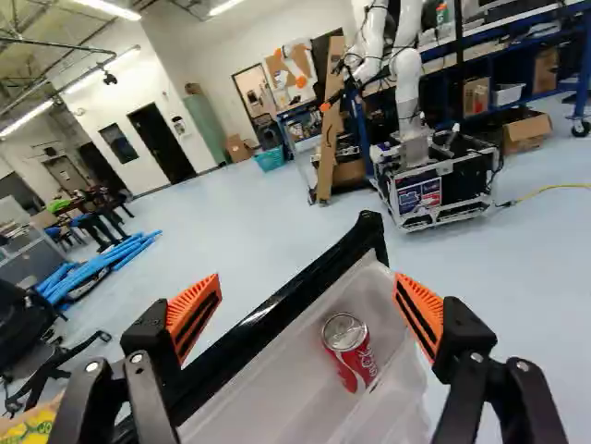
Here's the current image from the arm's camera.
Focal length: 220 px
So how far is the spot at (x=305, y=57) from the spot at (x=213, y=262)? [meters] -> 4.02 m
how far away is the spot at (x=213, y=262) from the camera in this shot
[meters] -> 1.99 m
Need to know the nearer one: the spot at (x=230, y=151) or the spot at (x=538, y=205). -> the spot at (x=538, y=205)
Could you estimate how far the spot at (x=229, y=115) is from the camera? [meters] -> 5.77 m
Depth ordering question: the spot at (x=305, y=57) in front of the spot at (x=472, y=289) relative to the camera? True or false? -> false
